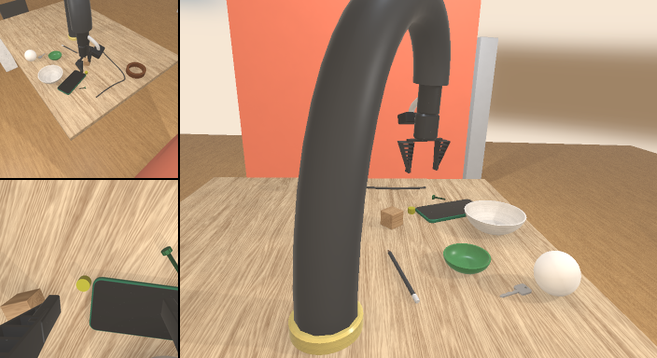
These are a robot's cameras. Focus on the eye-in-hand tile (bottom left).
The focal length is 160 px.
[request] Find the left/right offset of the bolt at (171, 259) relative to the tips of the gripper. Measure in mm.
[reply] 68 mm to the right
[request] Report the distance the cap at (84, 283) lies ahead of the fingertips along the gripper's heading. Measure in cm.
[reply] 7.9 cm
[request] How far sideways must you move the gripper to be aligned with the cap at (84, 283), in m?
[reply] 0.034 m to the left
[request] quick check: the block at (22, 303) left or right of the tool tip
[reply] Left
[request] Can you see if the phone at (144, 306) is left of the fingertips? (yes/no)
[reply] No
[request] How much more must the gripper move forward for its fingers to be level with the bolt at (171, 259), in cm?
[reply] 8.0 cm
